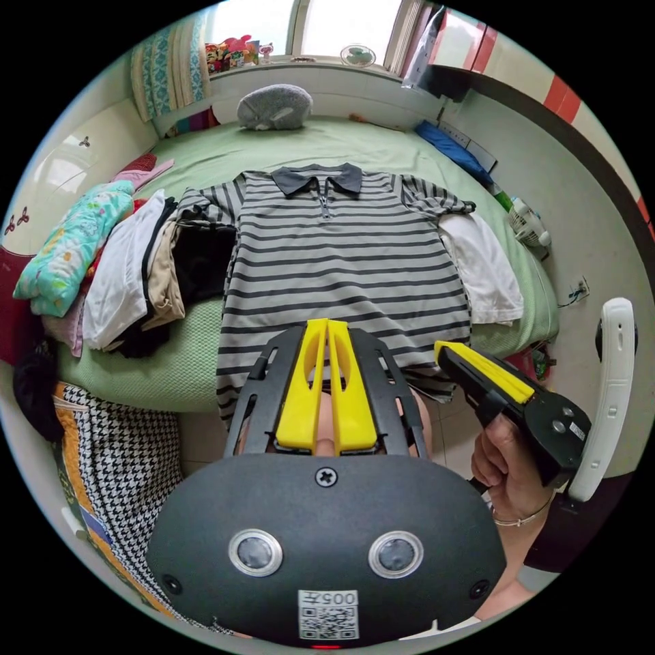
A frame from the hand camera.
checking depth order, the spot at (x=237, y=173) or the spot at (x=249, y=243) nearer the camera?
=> spot at (x=249, y=243)
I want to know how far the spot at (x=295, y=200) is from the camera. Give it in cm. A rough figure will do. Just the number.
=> 44
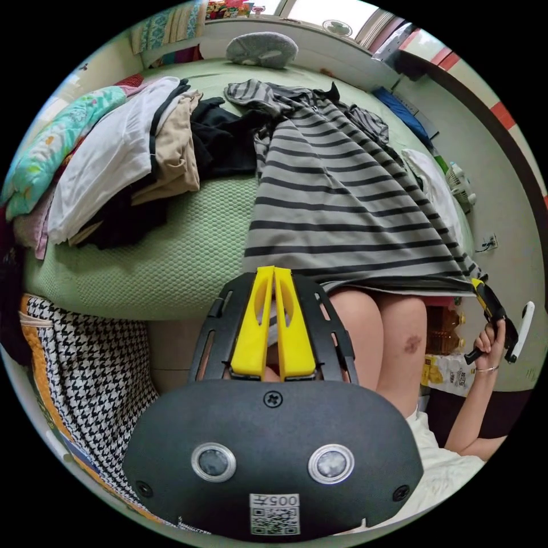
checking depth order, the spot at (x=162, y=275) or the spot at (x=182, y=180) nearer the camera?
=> spot at (x=182, y=180)
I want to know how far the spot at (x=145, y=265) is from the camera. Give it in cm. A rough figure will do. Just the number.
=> 19
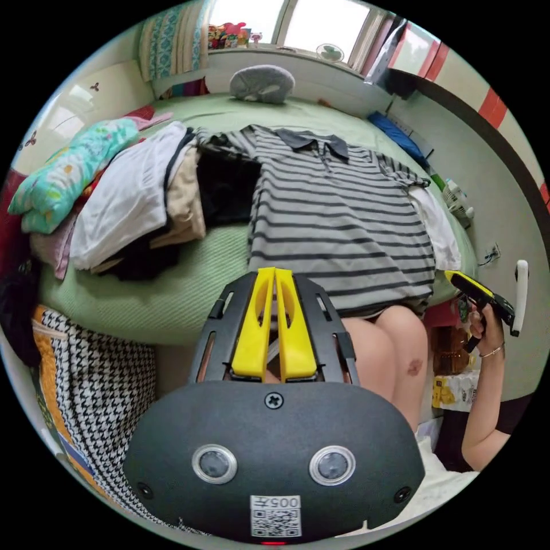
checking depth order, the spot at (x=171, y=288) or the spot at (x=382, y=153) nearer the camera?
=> spot at (x=171, y=288)
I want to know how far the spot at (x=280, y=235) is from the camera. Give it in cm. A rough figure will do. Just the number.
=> 31
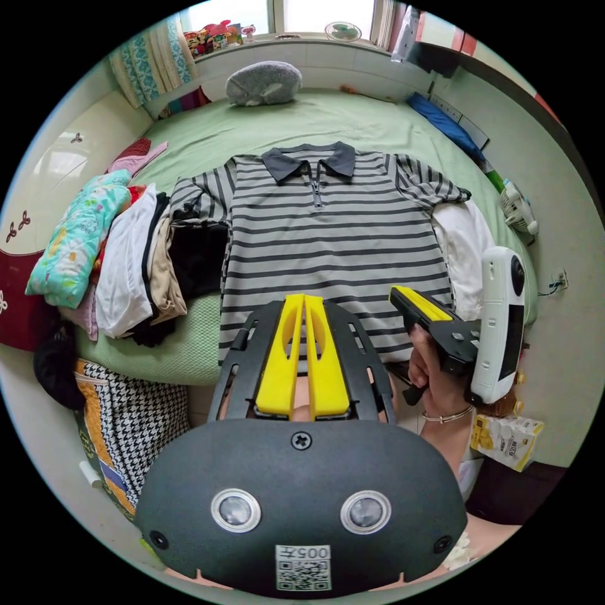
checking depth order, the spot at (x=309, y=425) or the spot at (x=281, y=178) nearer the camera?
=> spot at (x=309, y=425)
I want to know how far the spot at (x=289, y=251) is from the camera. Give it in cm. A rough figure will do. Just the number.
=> 38
